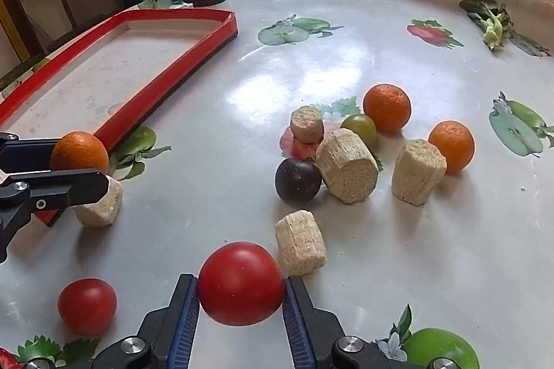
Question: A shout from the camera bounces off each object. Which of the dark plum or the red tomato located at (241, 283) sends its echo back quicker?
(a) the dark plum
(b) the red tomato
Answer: (b) the red tomato

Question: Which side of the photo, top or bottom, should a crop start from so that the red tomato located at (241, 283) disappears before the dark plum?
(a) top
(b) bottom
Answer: (b) bottom

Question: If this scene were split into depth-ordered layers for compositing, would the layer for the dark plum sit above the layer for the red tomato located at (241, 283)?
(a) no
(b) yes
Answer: (a) no

